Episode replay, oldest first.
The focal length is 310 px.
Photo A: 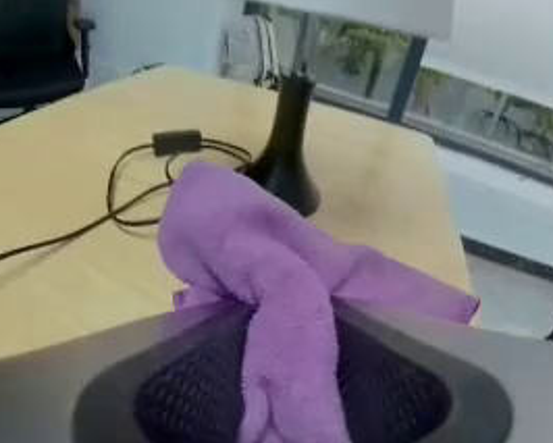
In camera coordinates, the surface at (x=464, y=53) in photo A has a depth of 1228 millimetres.
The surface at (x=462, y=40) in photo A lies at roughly 1197 millimetres from the camera.
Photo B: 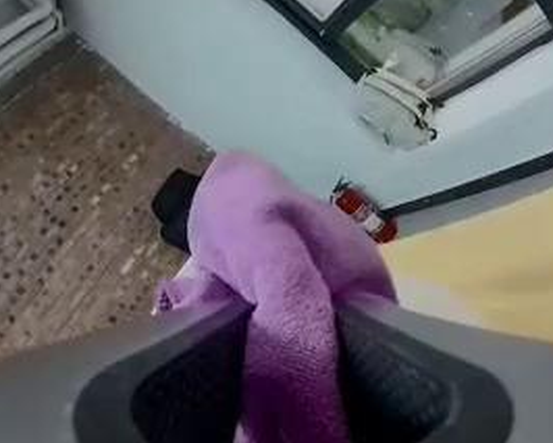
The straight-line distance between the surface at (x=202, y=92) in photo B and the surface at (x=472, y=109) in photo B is 1494 millimetres.
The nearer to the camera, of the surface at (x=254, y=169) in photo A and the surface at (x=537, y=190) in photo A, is the surface at (x=254, y=169) in photo A.
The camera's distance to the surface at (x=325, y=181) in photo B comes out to 1949 millimetres.
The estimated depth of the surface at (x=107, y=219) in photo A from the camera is 277 millimetres.
